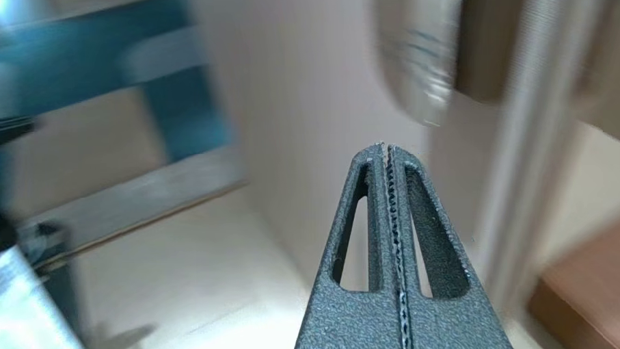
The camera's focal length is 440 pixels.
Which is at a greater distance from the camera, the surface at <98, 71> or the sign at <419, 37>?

surface at <98, 71>

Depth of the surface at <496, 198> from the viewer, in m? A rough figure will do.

0.34

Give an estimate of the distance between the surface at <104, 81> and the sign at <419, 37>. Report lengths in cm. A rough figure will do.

215

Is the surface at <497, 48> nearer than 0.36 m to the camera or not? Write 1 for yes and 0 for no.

1

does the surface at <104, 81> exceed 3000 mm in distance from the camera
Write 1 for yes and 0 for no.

0

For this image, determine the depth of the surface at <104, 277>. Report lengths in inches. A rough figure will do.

52

